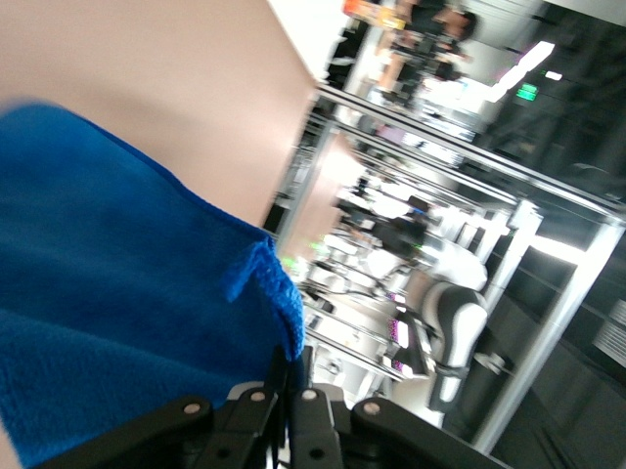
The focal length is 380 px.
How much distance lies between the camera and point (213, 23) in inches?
25.83

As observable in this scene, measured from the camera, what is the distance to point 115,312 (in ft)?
0.561

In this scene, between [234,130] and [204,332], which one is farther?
[234,130]

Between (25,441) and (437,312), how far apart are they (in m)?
0.578

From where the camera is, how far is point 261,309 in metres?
0.161

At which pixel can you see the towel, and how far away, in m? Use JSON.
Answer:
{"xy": [108, 294], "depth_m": 0.176}

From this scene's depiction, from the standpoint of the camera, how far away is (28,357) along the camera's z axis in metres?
0.144

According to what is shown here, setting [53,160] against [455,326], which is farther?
[455,326]

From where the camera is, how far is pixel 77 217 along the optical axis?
20.4cm

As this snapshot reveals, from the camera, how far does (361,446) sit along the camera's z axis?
0.108m

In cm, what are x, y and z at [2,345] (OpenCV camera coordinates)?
(-12.1, 4.1, 14.6)

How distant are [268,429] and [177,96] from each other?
658 millimetres

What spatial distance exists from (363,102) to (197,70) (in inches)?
38.82

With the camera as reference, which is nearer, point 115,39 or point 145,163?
point 145,163

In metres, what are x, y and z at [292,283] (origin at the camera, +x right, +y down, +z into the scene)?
(-0.009, 0.017, 0.143)

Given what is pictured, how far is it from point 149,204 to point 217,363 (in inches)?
3.99

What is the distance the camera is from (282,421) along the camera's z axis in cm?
12.9

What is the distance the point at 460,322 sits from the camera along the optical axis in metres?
0.603
